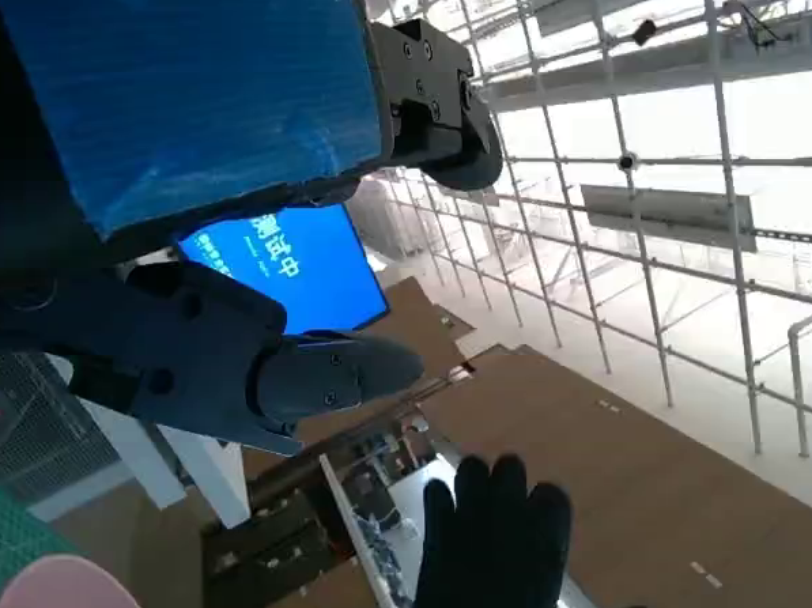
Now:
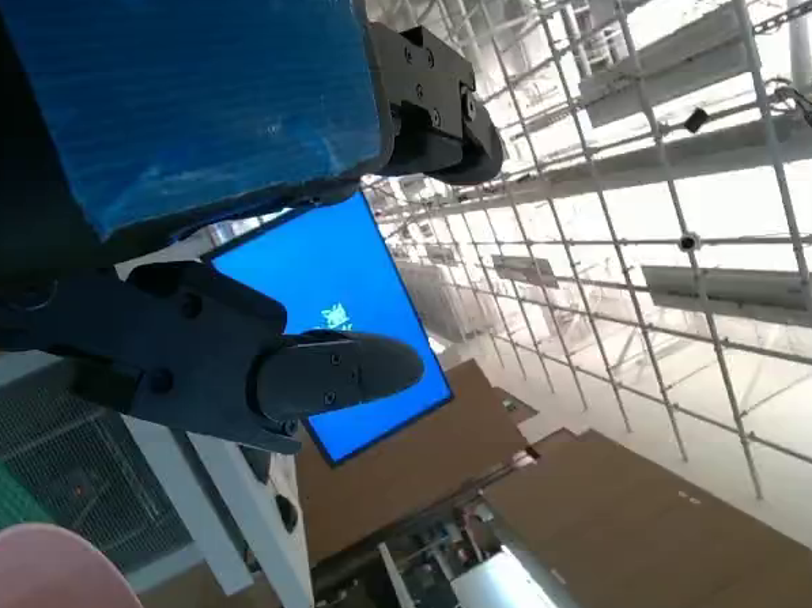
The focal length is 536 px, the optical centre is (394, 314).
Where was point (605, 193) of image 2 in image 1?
[550, 109]
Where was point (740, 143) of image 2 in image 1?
[685, 59]
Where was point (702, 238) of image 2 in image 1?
[640, 158]
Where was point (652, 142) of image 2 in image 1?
[599, 54]
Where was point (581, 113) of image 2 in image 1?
[530, 20]
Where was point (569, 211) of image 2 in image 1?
[513, 126]
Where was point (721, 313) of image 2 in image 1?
[651, 233]
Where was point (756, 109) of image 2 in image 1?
[703, 23]
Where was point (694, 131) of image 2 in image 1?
[641, 44]
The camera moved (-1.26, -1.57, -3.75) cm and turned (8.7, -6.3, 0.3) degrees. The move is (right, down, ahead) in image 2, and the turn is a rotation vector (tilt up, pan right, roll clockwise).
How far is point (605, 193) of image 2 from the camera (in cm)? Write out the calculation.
Same point in image 1: (550, 109)
Lens distortion: small
Corrected for the turn = (550, 109) rotated by (-8.7, 6.3, -0.3) degrees = (607, 191)
Disparity in x = 607 − 605 = 2 px, too small to triangulate
Depth by eye ≈ 364.9 cm
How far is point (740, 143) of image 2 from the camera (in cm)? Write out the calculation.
Same point in image 1: (685, 59)
Lens distortion: small
Corrected for the turn = (685, 59) rotated by (-8.7, 6.3, -0.3) degrees = (744, 138)
Disparity in y = 138 − 143 = -5 px, too small to triangulate
Depth by eye ≈ 249.3 cm
